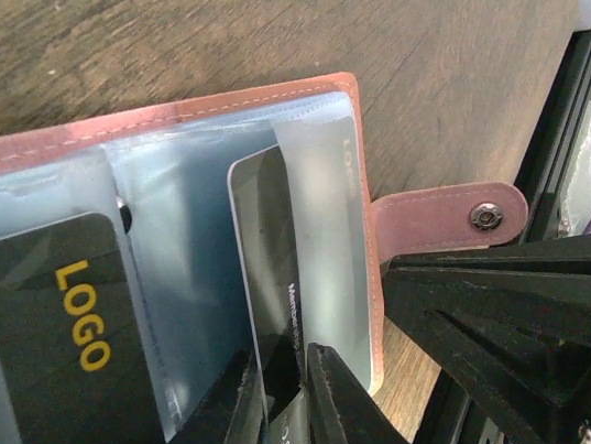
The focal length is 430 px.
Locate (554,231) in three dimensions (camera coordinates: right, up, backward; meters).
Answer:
(0.195, -0.007, -0.328)

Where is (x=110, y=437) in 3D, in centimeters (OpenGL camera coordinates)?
(-2.8, -3.3, -6.5)

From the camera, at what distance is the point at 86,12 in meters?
0.066

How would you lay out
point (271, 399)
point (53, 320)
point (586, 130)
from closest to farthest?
point (53, 320) < point (271, 399) < point (586, 130)

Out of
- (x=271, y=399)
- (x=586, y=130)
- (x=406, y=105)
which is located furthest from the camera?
(x=586, y=130)

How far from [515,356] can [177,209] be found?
0.116 metres

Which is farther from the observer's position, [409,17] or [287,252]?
[409,17]

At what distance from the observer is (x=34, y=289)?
0.185 ft

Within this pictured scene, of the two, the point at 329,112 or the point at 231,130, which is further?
the point at 329,112

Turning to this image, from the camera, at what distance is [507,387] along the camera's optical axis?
12.6cm

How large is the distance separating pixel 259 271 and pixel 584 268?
9.4 centimetres

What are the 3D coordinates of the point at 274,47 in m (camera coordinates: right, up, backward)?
(-0.005, 0.040, -0.099)

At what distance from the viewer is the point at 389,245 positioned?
0.452 feet

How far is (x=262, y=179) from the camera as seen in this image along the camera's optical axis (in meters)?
0.085

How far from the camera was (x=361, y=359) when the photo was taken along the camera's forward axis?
5.14 inches

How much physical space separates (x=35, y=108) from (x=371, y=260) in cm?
9.7

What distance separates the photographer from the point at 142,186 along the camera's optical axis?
0.232ft

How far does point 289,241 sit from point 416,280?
0.052 m

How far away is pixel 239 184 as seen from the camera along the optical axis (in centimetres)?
7.8

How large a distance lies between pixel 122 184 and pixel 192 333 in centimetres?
3.1

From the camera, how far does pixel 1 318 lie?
54mm

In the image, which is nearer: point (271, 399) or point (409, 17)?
point (271, 399)

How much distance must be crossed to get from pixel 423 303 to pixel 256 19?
0.090 m
